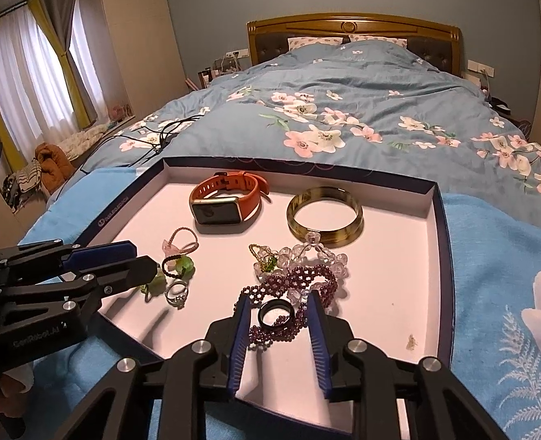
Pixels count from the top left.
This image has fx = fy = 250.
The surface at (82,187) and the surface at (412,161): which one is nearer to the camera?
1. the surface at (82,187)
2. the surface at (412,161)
1
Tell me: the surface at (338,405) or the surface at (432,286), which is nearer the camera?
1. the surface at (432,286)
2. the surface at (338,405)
2
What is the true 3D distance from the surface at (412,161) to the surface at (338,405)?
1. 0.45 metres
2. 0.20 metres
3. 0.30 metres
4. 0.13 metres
1
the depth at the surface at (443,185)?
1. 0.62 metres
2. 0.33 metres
2
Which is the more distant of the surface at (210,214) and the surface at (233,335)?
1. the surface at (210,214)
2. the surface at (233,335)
1
